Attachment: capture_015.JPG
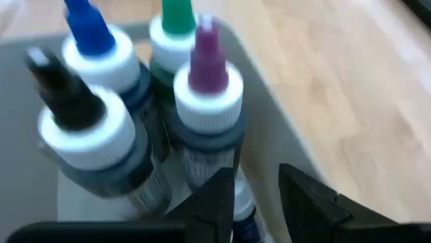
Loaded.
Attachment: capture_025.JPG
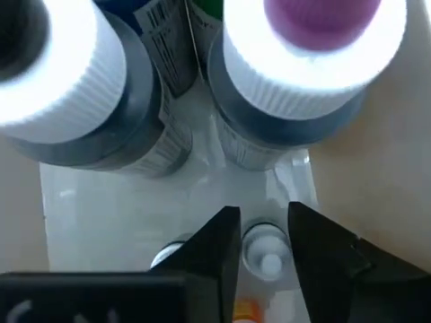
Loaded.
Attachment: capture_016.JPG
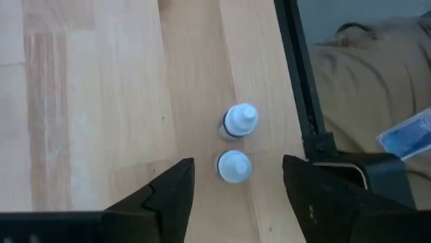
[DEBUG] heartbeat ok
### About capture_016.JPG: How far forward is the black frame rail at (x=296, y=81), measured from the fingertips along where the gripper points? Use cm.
7.1 centimeters

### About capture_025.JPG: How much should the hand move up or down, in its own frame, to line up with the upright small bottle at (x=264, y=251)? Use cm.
0.9 centimeters down

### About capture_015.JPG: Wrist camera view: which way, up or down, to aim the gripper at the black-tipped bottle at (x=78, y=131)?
Up

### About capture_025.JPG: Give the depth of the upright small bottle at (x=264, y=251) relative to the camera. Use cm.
10.2 centimeters

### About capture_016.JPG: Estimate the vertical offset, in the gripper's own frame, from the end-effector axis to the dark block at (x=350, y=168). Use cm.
0.7 centimeters down

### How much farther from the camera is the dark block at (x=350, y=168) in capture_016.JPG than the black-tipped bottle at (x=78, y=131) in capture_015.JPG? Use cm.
3.9 centimeters

